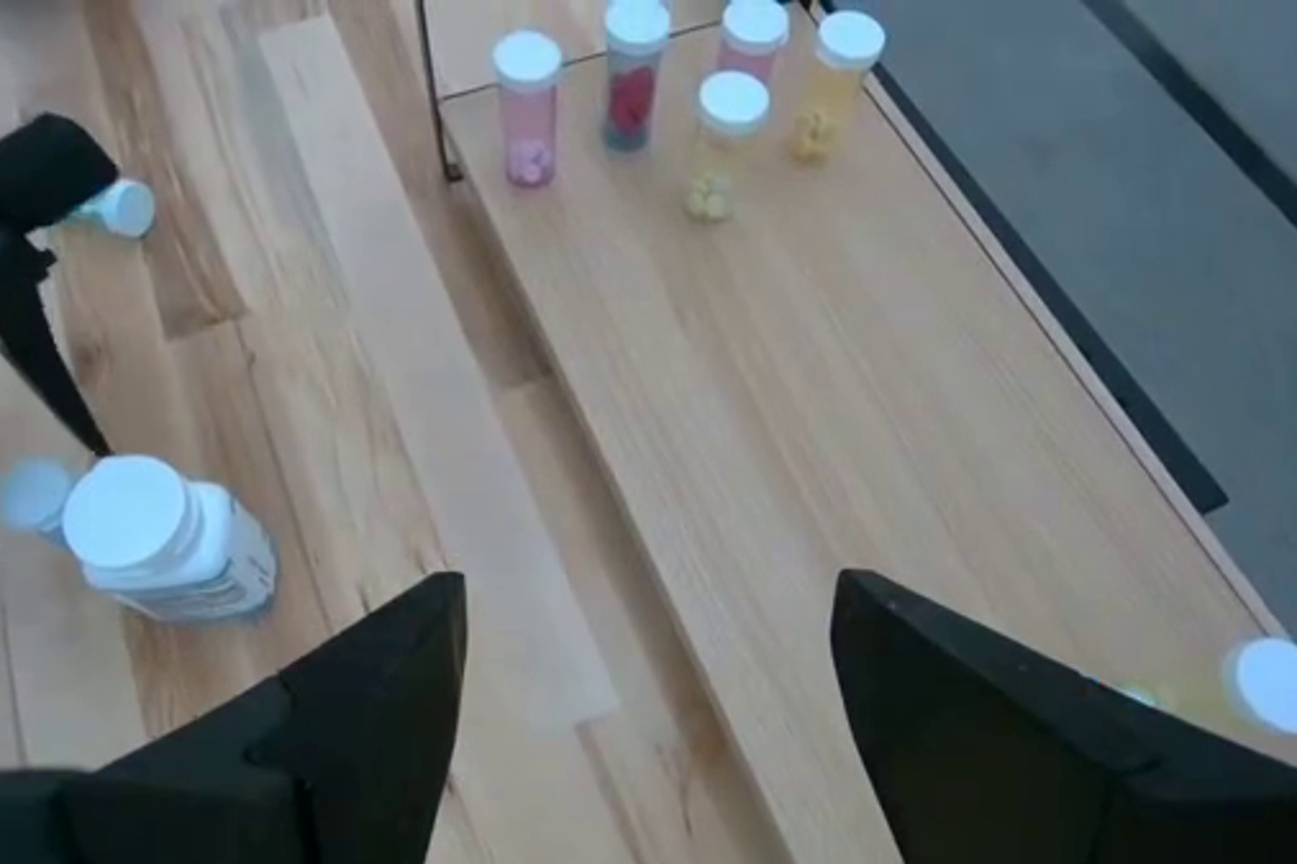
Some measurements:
<question>Work out which of the white cap at [734, 98] and the white bottle at [170, 547] is closer to the camera. Tell me briefly.</question>
<answer>The white bottle, I think.</answer>
<question>Looking at the picture, what's the actual width of the white bottle at [170, 547]? Tell me briefly.</question>
<answer>About 5.0 cm, judging by the image.</answer>
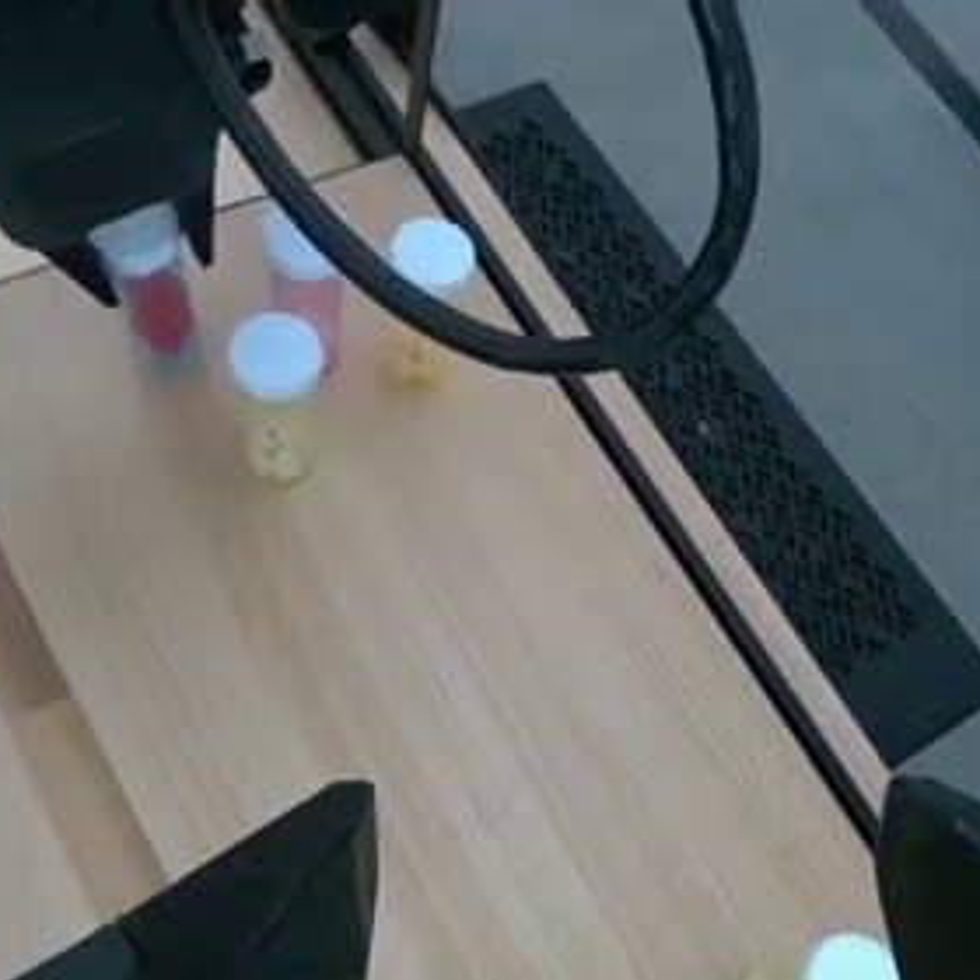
<question>Looking at the picture, what's the actual width of the white cap at [278, 355]? Tell me briefly.</question>
<answer>About 2.7 cm, judging by the image.</answer>
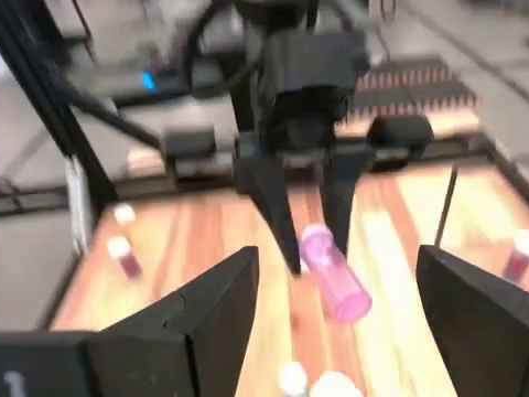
<question>Looking at the picture, what's the actual width of the pink bottle at [347, 299]? Tell me briefly.</question>
<answer>About 2.1 cm, judging by the image.</answer>
